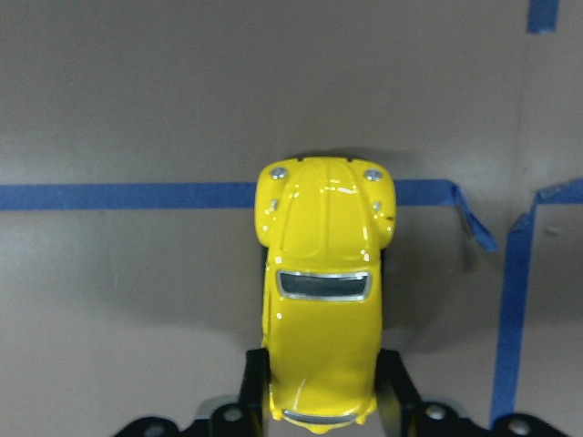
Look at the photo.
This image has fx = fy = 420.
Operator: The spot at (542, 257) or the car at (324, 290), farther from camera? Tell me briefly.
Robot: The spot at (542, 257) lies farther out.
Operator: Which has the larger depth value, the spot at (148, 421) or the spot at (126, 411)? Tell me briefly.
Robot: Looks like the spot at (126, 411).
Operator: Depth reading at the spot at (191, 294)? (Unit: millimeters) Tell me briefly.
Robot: Around 171 mm.
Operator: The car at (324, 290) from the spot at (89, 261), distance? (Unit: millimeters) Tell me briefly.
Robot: Roughly 98 mm in a straight line.
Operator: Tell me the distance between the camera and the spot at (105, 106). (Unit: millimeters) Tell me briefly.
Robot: About 155 mm.
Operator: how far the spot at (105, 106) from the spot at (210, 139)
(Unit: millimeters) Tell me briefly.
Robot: It comes to 40 mm.
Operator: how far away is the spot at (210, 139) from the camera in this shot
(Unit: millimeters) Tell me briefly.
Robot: Roughly 158 mm from the viewpoint.
